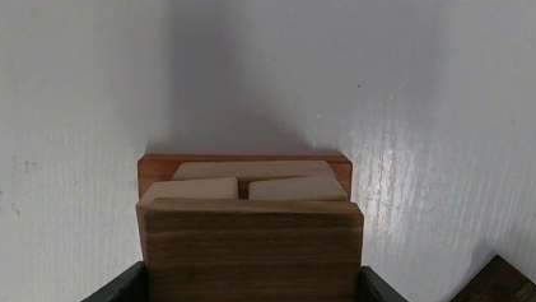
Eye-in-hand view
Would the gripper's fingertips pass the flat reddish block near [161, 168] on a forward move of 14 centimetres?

yes

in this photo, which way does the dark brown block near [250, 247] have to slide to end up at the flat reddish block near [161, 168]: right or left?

left

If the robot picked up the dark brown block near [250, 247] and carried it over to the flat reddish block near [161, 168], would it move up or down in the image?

up

